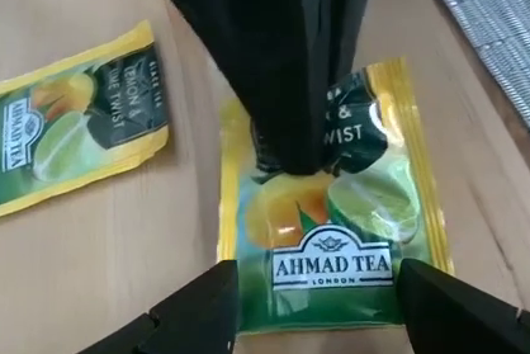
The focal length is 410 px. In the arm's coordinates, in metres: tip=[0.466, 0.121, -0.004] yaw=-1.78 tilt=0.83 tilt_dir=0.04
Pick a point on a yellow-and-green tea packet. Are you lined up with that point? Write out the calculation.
Yellow-and-green tea packet: pixel (321, 230)
Spot straight below the gripper: (327, 275)
Offset right in the picture ~ 0.000 m
Offset up in the picture ~ 0.010 m
Picture right, in the arm's axes = (cos(yaw), sin(yaw)) = (cos(-1.78), sin(-1.78)) = (-0.208, -0.978)
Picture up, in the arm's axes = (-sin(yaw), cos(yaw)) = (0.978, -0.208)
Move = offset right * picture right + offset up * picture up = 0.000 * (-0.208, -0.978) + 0.010 * (0.978, -0.208) = (0.010, -0.002) m
New position = tip + move = (0.466, 0.121) + (0.010, -0.002) = (0.476, 0.119) m
Length of the move = sqrt(0.010**2 + (-0.002)**2) = 0.010 m
Lined up (within 0.02 m)? 0.010 < 0.02, so yes
